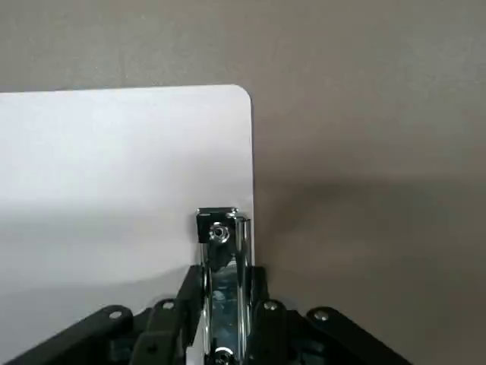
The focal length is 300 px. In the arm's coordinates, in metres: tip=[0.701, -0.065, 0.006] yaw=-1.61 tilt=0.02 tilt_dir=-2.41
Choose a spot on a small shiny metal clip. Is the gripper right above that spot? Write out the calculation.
Small shiny metal clip: pixel (222, 251)
Where the gripper would land: (228, 282)
Gap right in the picture ≈ -0.002 m
Gap up in the picture ≈ 0.020 m
Picture right, in the arm's axes = (cos(yaw), sin(yaw)) = (cos(-1.61), sin(-1.61)) = (-0.039, -0.999)
Picture up, in the arm's axes = (-sin(yaw), cos(yaw)) = (0.999, -0.039)
Move = gap right × picture right + gap up × picture up = -0.002 × (-0.039, -0.999) + 0.020 × (0.999, -0.039) = (0.020, 0.001) m
Goal = tip + move = (0.701, -0.065) + (0.020, 0.001) = (0.721, -0.064) m
Length of the move = √(0.020² + 0.001²) = 0.02002 m
Lined up (within 0.02 m)? 0.02002 ≥ 0.02, so no
